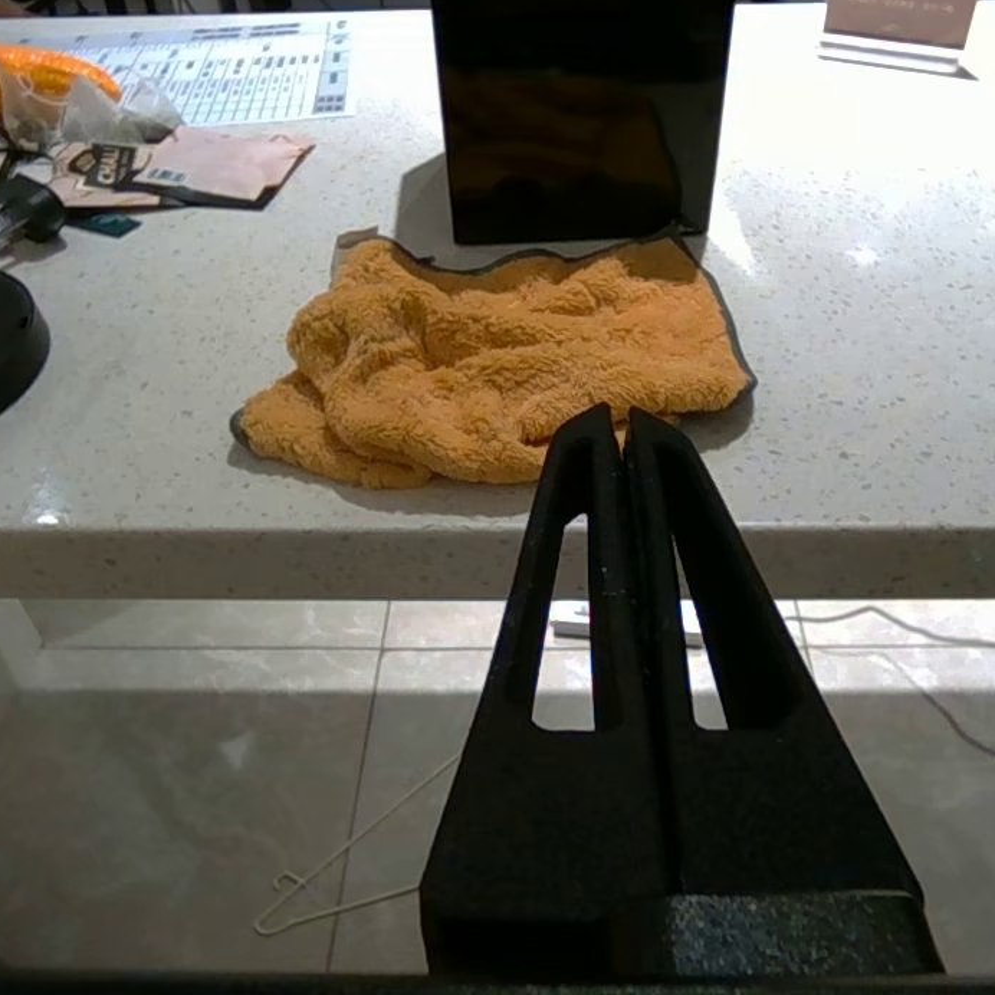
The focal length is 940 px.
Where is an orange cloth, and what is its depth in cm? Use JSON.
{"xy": [452, 360], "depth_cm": 37.0}
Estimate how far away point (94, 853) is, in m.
1.279
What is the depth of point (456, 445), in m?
0.330
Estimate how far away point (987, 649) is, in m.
1.424
